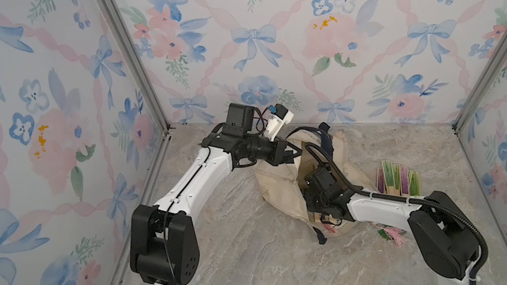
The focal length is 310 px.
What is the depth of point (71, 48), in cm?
75.9
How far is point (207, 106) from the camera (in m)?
1.206
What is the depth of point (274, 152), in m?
0.747
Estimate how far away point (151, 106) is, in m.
1.150
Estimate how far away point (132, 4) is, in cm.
90.4
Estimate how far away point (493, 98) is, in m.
1.070
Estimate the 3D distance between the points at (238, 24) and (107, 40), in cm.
38.9
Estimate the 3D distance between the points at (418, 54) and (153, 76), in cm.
92.1
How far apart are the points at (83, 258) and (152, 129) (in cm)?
54.7
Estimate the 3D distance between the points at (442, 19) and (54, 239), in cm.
118.3
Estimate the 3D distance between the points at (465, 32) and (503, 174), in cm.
47.9
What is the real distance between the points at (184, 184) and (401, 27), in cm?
81.9
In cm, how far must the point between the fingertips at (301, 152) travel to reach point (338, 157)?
13.6
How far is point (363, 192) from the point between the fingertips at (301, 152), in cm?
21.4
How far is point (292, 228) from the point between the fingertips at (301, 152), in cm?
27.0
